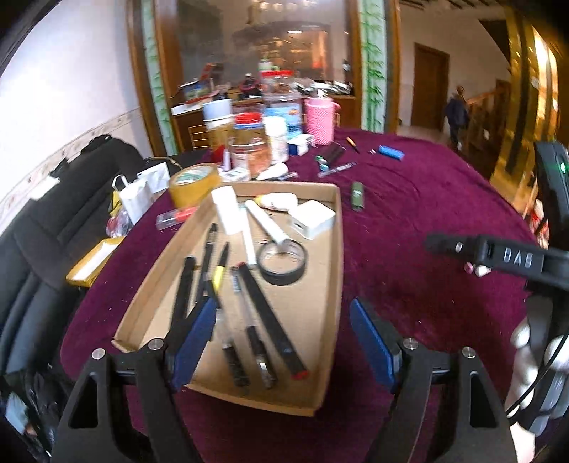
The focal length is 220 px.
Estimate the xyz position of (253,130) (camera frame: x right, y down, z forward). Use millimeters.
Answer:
(-57, -206, 378)

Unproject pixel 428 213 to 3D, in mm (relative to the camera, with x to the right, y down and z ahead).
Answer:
(262, -47, 330)

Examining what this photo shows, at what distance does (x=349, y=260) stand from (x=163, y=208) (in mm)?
365

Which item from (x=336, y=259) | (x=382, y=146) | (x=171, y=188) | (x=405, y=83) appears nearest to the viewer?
(x=336, y=259)

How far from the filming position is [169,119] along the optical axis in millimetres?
1306

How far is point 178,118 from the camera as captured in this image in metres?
1.213

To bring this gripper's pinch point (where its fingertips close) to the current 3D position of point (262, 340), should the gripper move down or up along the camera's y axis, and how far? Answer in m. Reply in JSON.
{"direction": "down", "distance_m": 0.061}

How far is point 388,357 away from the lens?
2.56 inches

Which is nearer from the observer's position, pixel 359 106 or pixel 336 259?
pixel 336 259

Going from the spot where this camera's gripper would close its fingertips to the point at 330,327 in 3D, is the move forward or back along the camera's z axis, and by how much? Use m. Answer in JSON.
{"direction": "forward", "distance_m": 0.047}

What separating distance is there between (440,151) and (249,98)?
1.088 m

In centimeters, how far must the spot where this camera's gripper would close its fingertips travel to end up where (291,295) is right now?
10.4

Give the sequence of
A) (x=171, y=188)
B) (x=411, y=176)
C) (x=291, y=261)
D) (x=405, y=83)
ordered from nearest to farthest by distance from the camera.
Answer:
1. (x=291, y=261)
2. (x=171, y=188)
3. (x=411, y=176)
4. (x=405, y=83)

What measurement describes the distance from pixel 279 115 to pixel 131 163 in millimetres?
1148

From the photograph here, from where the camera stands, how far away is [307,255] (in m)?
0.248

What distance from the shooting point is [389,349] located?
6.8 centimetres

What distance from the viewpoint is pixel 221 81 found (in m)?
1.199

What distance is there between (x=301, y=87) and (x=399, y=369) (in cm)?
138.8

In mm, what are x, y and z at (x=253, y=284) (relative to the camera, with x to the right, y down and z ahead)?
(-32, 48, 230)

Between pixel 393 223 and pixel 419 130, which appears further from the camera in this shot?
pixel 419 130

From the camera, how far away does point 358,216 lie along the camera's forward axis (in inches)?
13.14

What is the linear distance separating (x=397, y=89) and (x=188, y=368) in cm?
152.4

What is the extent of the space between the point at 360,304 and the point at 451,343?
174 millimetres

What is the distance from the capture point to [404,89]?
3261mm

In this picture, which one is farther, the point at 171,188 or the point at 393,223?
the point at 171,188

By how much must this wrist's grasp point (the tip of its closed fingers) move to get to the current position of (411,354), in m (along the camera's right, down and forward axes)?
(0.047, 0.007, -0.069)

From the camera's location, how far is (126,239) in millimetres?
336
